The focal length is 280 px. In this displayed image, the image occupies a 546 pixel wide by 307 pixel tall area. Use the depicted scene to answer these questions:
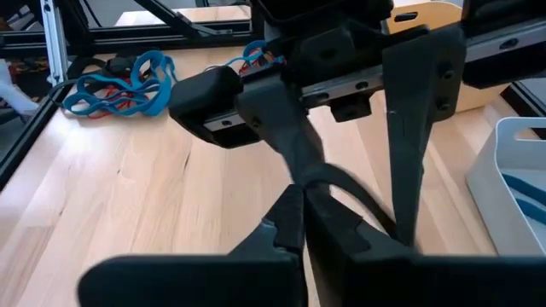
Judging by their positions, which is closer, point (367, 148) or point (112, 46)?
point (367, 148)

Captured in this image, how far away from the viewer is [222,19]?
2.019 feet

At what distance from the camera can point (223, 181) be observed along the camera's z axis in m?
0.35

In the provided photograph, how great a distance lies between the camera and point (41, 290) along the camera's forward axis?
271mm

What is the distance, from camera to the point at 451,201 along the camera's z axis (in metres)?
0.32

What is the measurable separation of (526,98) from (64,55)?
2.464 ft

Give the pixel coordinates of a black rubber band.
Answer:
[363, 194]

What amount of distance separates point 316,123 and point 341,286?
35.5cm

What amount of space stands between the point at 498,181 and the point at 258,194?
251mm

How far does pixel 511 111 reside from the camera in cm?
41.0

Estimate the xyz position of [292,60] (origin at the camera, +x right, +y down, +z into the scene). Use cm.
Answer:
(1.0, -4.8, 14.5)

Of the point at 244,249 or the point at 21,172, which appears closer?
the point at 244,249

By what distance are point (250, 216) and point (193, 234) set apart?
0.214ft

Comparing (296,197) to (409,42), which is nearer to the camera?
(296,197)

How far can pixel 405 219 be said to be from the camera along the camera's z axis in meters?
0.11

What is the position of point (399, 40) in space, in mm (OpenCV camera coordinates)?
(61, -54, 132)

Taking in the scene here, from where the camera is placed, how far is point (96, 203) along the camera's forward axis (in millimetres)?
333

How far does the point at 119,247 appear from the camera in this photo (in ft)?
0.97
